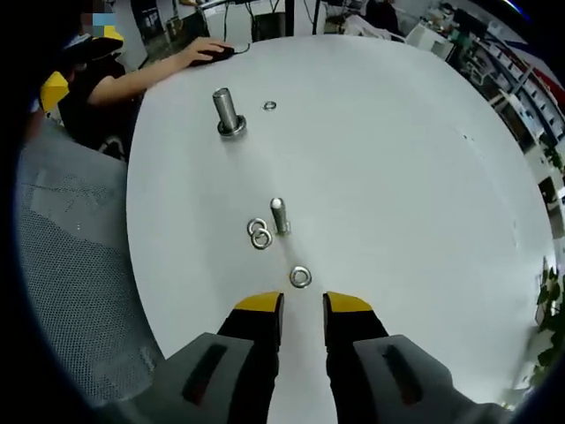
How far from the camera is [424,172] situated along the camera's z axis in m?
0.199

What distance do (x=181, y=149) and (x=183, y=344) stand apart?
9.41 inches

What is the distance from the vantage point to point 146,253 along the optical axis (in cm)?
16.2

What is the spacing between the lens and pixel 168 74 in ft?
0.986

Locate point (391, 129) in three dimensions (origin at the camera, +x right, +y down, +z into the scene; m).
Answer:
(0.137, -0.117, 0.223)

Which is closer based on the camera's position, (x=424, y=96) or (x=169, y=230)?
(x=169, y=230)

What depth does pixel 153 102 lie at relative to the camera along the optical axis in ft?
0.864

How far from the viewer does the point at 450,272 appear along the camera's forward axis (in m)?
0.155

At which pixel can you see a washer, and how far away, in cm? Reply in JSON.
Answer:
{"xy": [299, 276], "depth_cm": 15.9}

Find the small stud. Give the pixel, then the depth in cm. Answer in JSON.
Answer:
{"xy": [280, 214], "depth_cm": 12.2}

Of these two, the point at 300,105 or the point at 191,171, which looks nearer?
the point at 191,171

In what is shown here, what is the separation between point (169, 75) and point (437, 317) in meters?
0.703

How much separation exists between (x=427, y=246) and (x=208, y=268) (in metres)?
0.230

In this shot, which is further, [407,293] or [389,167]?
[389,167]

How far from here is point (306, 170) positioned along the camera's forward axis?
19.6 cm

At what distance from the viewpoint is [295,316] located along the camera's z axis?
0.481 ft

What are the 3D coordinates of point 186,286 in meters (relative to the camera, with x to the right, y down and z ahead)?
(-0.108, 0.075, 0.152)

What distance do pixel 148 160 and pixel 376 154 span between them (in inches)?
12.48

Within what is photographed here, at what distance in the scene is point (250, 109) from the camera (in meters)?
0.232
